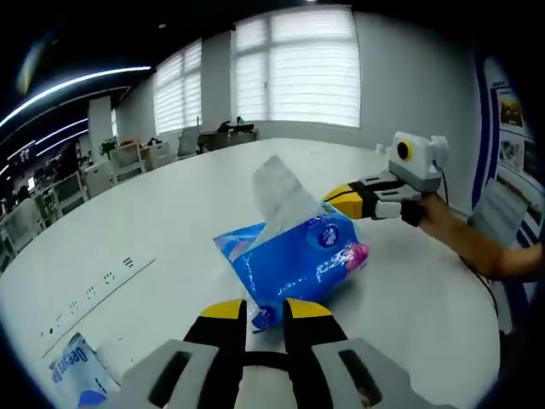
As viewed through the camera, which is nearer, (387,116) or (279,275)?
(279,275)

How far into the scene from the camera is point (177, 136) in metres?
2.884

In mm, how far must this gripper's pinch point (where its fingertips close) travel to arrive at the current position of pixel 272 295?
11

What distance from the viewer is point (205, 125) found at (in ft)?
8.167

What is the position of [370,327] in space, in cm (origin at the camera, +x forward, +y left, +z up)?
(13.8, -10.4, -11.5)

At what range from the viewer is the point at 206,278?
0.670 ft

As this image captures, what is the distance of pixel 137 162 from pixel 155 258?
259.7 centimetres

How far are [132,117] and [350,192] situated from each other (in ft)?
18.447

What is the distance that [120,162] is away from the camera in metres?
1.804

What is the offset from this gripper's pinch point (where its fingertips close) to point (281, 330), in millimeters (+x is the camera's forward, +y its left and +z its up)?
(24, -15, -59)

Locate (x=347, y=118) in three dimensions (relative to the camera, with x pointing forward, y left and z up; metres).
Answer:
(1.624, -0.863, 1.058)

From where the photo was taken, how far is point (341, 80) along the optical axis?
1.438 metres

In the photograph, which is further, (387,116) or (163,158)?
(163,158)

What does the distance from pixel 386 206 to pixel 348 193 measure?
0.049 m

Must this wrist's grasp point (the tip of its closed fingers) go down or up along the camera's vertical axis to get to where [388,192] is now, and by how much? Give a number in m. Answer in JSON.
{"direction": "up", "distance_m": 0.079}

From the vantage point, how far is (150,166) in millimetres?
2281

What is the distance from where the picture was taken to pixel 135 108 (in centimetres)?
319.7

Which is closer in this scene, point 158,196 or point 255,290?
point 255,290

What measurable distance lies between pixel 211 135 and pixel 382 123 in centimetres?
200.4

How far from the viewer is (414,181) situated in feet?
0.558

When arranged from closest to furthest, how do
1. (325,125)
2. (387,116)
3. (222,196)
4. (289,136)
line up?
(222,196), (387,116), (325,125), (289,136)

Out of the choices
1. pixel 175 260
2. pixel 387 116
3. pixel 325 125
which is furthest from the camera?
pixel 325 125

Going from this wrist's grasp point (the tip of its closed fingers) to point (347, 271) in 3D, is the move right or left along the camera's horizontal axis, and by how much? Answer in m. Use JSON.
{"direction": "right", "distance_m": 0.073}

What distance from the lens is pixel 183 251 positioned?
0.802 ft

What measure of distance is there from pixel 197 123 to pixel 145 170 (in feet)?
3.817

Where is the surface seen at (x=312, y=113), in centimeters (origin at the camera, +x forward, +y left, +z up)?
(178.3, -49.5, 116.6)

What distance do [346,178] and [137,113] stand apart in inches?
207.87
